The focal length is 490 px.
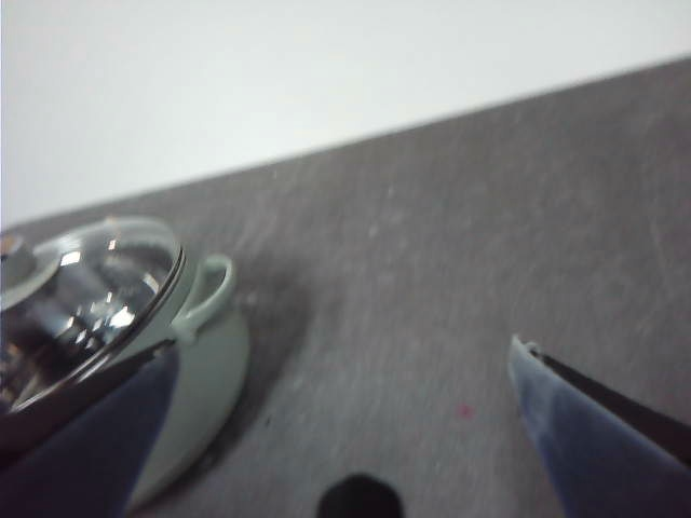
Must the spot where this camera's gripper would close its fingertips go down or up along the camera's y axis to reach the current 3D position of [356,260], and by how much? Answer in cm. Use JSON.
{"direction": "up", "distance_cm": 2.6}

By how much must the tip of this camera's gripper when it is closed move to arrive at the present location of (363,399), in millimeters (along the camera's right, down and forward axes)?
(6, 83, 261)

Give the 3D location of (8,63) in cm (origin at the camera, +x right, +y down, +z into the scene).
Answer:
(-56.1, -31.6, 78.6)

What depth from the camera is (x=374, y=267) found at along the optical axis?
51.2 centimetres

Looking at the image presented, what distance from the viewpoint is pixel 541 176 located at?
541 mm

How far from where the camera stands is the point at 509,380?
1.167 ft

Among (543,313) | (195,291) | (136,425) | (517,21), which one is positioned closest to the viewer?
(136,425)

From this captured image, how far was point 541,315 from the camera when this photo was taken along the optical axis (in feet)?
1.28

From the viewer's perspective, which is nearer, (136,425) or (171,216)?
(136,425)

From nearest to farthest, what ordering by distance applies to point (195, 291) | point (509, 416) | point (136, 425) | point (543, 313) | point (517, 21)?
1. point (136, 425)
2. point (509, 416)
3. point (195, 291)
4. point (543, 313)
5. point (517, 21)

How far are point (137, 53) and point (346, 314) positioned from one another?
0.56m

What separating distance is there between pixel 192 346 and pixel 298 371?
107 millimetres

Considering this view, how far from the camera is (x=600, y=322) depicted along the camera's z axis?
0.37m

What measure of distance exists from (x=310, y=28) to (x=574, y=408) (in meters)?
0.69

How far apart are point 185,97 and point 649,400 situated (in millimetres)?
743

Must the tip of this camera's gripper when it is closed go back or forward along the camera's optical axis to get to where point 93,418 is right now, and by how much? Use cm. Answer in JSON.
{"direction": "back", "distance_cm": 3.4}

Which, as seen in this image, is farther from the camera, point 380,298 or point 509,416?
point 380,298

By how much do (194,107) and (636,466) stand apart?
818mm

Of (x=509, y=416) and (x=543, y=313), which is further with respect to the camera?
(x=543, y=313)

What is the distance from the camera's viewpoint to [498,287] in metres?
0.43

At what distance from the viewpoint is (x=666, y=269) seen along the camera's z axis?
0.39 meters

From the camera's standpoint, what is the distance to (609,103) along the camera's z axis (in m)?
0.62

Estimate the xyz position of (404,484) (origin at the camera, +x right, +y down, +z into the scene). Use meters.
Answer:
(0.033, 0.149, 0.322)

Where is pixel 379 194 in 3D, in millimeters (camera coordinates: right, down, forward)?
(33, -81, 625)

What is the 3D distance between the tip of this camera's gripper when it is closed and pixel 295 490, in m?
0.26

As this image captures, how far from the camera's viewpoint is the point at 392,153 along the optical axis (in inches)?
27.93

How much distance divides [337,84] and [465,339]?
482 millimetres
